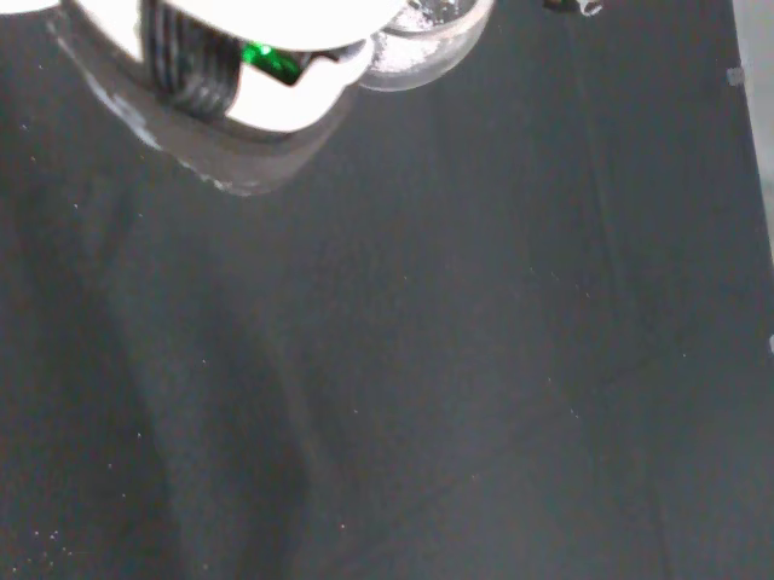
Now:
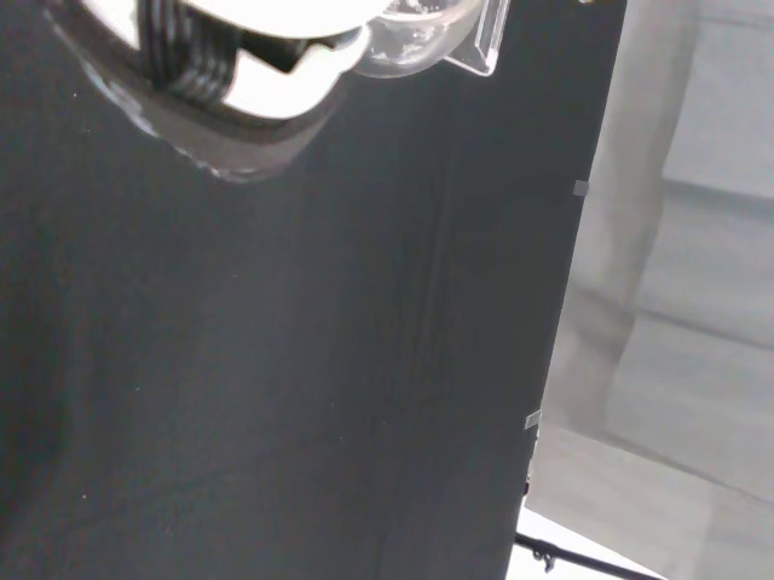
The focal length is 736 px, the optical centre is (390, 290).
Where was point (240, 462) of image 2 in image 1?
[476, 460]
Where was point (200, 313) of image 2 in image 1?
[385, 325]
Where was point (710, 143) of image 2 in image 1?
out of view
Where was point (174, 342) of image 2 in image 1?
[372, 359]
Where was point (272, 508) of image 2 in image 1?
[526, 498]
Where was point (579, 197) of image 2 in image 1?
[738, 86]
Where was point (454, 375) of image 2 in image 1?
[668, 315]
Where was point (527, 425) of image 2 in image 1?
[773, 349]
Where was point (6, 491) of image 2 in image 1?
[271, 538]
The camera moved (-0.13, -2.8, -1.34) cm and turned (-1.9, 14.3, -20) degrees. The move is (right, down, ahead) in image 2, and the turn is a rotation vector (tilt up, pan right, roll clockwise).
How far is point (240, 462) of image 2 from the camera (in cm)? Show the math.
In image 1: (476, 460)
Lens distortion: small
With the camera's turn undone = (476, 460) rotated by (1.9, -14.3, 20) degrees = (235, 424)
Parallax in y = 424 - 462 = -38 px
Pixels from centre = 424 - 290 = 134 px
Depth = (focal length * move down - pixels from centre * move ahead) / parallax = (736 * (-2.8) - 134 * (-1.34)) / (-38) = (-2060.8 - (-179.56)) / (-38) = -1881.24 / (-38) = 49.5 cm
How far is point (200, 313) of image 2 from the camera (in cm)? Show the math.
In image 1: (385, 325)
Lens distortion: small
With the camera's turn undone = (385, 325) rotated by (1.9, -14.3, 20) degrees = (193, 265)
Parallax in y = 265 - 313 = -48 px
Pixels from centre = 265 - 290 = -25 px
Depth = (focal length * move down - pixels from centre * move ahead) / parallax = (736 * (-2.8) - (-25) * (-1.34)) / (-48) = (-2060.8 - 33.5) / (-48) = -2094.3 / (-48) = 43.6 cm
